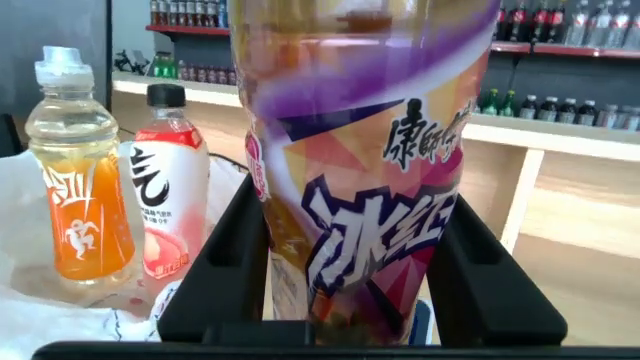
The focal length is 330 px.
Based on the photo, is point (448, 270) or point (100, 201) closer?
point (448, 270)

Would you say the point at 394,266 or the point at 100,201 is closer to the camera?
the point at 394,266

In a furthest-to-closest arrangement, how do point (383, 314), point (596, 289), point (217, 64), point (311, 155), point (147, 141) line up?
point (217, 64) > point (596, 289) > point (147, 141) > point (383, 314) > point (311, 155)

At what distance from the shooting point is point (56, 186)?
0.963 feet

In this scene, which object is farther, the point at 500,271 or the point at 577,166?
the point at 577,166

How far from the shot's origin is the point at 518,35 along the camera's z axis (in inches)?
65.33

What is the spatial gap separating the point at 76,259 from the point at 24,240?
74 mm

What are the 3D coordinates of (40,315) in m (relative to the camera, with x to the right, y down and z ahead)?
(-0.225, 0.110, 0.262)

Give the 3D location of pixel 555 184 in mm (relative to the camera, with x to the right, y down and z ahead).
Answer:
(342, 7, 470)

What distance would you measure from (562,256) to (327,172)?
551mm

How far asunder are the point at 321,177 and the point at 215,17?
2.10 meters

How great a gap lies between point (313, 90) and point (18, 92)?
801 millimetres

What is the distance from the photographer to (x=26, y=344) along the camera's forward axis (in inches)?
9.44

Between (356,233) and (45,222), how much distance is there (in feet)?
1.35

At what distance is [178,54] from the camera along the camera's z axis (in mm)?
2181

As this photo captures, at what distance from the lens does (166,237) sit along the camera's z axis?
29.4cm

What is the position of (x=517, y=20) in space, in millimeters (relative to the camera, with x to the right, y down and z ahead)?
(1001, -803, 1638)

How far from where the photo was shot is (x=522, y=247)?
49.2 centimetres

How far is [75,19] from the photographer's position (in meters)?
0.59

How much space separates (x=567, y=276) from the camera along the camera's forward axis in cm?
43.2

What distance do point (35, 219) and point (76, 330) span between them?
0.521 feet

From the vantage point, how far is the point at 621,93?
157.1 cm

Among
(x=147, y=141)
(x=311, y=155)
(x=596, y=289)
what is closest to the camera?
(x=311, y=155)
